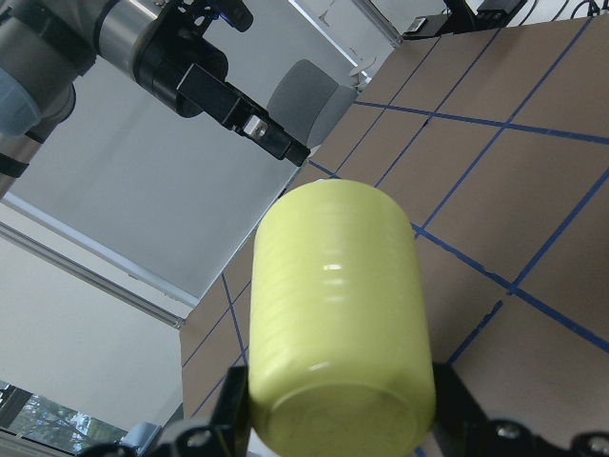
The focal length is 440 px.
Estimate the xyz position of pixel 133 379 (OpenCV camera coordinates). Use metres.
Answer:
(-1.075, 0.939, 2.751)

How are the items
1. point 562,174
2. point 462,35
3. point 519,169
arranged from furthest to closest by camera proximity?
point 462,35, point 519,169, point 562,174

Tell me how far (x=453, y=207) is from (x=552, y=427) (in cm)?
39.8

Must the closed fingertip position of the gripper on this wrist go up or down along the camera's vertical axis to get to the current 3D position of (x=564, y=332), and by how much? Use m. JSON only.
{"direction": "down", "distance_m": 0.061}

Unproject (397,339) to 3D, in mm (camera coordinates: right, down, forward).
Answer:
(27, 33, 132)

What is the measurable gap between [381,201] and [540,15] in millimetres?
1028

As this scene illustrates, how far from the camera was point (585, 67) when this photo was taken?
70.8 centimetres

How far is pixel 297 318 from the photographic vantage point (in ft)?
0.447

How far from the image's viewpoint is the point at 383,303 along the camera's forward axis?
0.139 m

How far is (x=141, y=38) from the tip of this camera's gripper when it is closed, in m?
0.347

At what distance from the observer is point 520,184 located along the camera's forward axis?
0.680 metres

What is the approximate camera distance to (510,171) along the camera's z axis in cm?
71.2

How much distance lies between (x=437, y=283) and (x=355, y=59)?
6.771 feet

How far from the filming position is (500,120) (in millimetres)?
803

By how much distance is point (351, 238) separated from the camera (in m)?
0.152

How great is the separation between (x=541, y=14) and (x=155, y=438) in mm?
1116

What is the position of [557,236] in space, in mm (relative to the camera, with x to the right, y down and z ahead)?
(329, 11, 580)

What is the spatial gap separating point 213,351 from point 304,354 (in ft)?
3.771

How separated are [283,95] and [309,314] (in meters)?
2.066

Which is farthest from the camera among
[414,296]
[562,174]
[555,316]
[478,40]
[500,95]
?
[478,40]

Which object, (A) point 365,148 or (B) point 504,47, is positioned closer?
(B) point 504,47

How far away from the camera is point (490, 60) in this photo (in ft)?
3.082

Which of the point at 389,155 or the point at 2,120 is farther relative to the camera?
the point at 389,155

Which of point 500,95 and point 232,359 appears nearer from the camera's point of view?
point 500,95

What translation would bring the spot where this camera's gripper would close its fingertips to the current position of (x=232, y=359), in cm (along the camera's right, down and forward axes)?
(-19.5, 26.7, 93.8)

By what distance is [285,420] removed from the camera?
5.21 inches

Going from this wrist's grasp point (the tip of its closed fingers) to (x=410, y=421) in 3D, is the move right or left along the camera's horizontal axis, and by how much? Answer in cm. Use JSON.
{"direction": "right", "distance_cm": 1.9}
